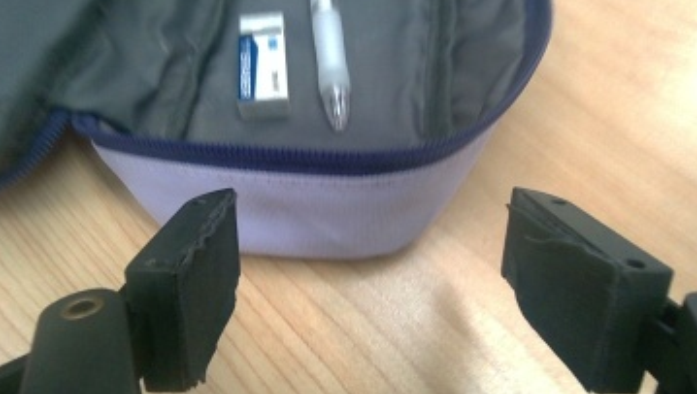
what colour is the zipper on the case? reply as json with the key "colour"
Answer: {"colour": "dark blue"}
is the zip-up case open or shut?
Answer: The case is unzipped and open.
The white pen at (327, 37) is how far from the camera?
Answer: roughly 16.0 cm
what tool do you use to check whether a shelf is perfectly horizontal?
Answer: a spirit level
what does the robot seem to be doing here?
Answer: It seems to be putting stationery into a pencil case or taking it out.
Let me check the distance from the white pen at (327, 37) to the small eraser at (263, 66).
Answer: roughly 2.8 cm
